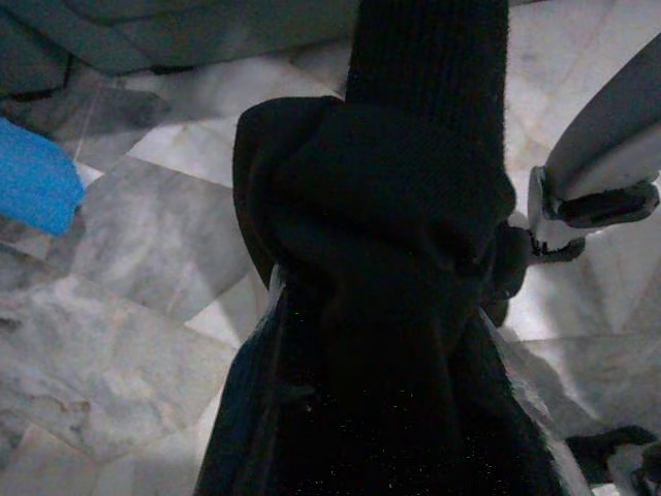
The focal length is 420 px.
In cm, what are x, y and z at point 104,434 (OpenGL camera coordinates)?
(-45.1, -36.8, -82.1)

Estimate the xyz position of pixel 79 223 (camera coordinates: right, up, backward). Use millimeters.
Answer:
(-594, 56, -971)

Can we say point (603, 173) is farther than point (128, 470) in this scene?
No

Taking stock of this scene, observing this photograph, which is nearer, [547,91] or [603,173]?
[603,173]

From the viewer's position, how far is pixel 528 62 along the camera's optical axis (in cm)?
85.0

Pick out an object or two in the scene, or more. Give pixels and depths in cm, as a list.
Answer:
- bunched black garment (383, 258): 6.0 cm

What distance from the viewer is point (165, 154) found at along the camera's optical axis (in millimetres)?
969

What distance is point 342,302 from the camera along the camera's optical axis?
61 millimetres

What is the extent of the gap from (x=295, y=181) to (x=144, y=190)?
99.6 centimetres

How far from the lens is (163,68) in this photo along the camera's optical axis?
3.339ft

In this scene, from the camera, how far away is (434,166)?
62 mm

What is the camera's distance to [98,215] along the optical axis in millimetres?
964

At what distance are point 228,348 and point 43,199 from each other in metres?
0.45

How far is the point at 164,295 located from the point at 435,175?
89.5 cm

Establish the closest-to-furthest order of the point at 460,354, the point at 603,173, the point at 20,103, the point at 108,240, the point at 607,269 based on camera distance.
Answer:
the point at 460,354 → the point at 603,173 → the point at 607,269 → the point at 108,240 → the point at 20,103

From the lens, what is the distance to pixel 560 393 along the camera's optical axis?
0.66 meters

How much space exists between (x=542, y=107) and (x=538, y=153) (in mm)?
102

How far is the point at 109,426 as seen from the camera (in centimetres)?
82.2
